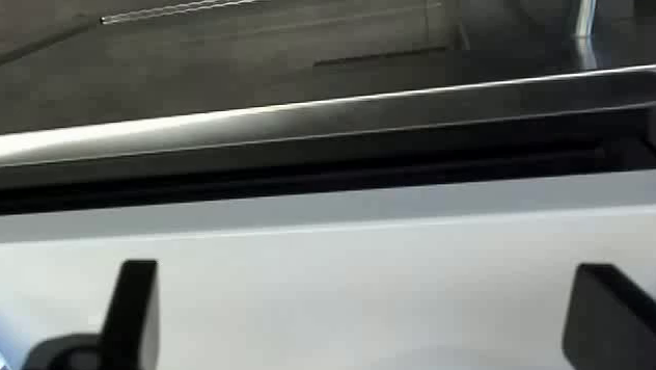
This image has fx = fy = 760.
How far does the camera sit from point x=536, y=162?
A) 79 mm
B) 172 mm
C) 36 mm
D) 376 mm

D

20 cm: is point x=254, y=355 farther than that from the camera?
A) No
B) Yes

B

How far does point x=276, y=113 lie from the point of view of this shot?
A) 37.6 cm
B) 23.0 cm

A

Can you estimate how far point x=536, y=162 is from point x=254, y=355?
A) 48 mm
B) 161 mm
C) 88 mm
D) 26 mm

B

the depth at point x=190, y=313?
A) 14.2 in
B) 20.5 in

A

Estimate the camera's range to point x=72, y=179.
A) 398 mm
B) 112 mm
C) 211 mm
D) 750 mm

A

